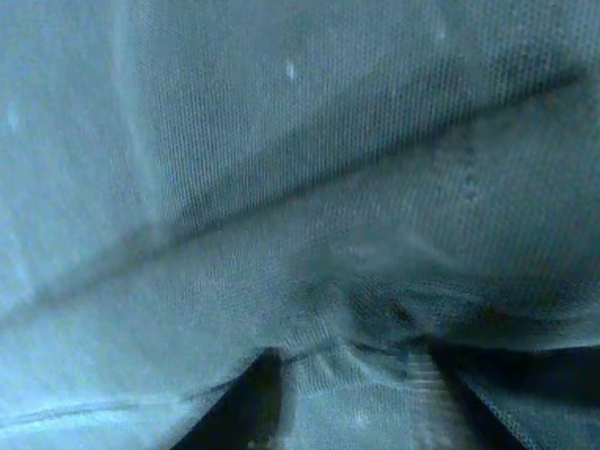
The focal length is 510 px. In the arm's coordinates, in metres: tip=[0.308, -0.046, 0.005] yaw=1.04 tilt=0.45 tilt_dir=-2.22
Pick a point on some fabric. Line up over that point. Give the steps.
Fabric: at (316, 145)
Going straight down, the gripper lands at: (381, 328)
Offset right in the picture ≈ -0.016 m
Offset up in the picture ≈ 0.038 m
Picture right, in the arm's axes = (cos(yaw), sin(yaw)) = (cos(1.04), sin(1.04)) = (0.506, 0.862)
Picture up, in the arm's axes = (-sin(yaw), cos(yaw)) = (-0.862, 0.506)
Move = offset right * picture right + offset up * picture up = -0.016 * (0.506, 0.862) + 0.038 * (-0.862, 0.506) = (-0.041, 0.005) m
New position = tip + move = (0.308, -0.046) + (-0.041, 0.005) = (0.267, -0.041) m
Distance to move = sqrt((-0.041)^2 + 0.005^2) = 0.041 m
Already lined up (within 0.02 m)? 0.041 >= 0.02, so no
